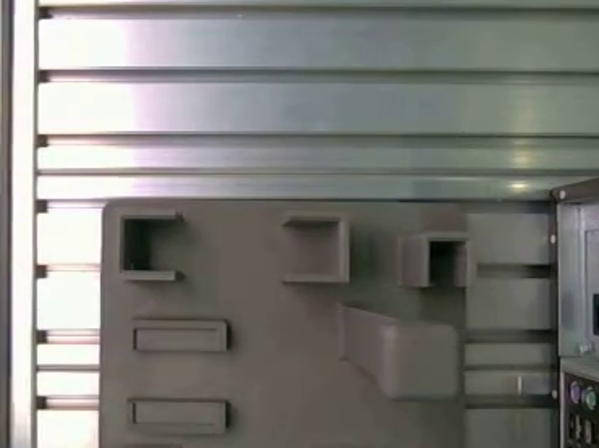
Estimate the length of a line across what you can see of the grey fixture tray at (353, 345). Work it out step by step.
Physical size ≈ 27.4 cm
Edge pixels: (100, 378), (552, 385)
Size in pixels = √((552 − 100)² + (385 − 378)²) = 452 px
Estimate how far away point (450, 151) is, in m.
0.39
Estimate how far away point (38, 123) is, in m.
0.39
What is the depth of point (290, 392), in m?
0.38
